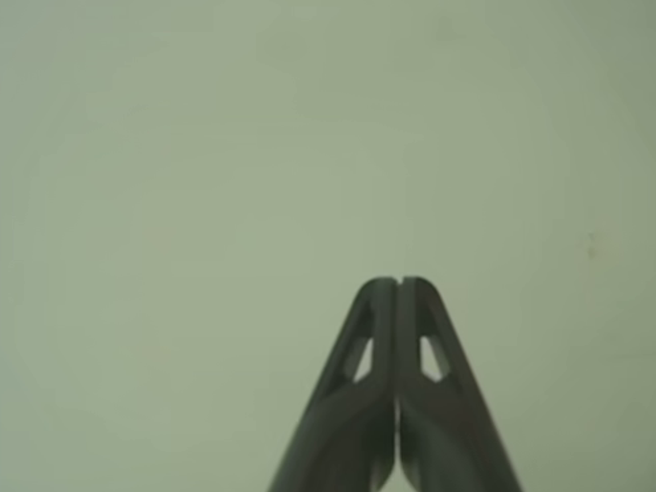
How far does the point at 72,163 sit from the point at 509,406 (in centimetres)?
54.7

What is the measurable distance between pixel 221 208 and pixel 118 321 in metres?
0.166

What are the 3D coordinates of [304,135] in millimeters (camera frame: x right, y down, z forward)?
(-21, -102, 629)

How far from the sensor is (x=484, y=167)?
0.646 m

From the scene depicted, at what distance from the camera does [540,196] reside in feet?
2.166

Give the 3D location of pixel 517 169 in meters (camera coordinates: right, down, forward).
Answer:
(0.190, -0.078, 0.646)

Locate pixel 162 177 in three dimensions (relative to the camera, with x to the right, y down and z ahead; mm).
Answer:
(-151, -63, 642)

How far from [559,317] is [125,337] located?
47.5 cm

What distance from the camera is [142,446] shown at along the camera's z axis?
78.1cm

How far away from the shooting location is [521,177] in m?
0.650

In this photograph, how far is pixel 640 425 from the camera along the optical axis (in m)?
0.805

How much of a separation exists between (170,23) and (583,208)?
1.415ft

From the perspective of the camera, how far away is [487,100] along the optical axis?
61.4 cm

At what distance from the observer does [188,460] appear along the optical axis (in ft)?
2.621

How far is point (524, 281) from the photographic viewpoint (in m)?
0.705

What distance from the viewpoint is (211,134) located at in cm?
62.7

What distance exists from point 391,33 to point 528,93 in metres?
0.141

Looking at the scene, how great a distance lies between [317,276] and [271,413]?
0.621 ft
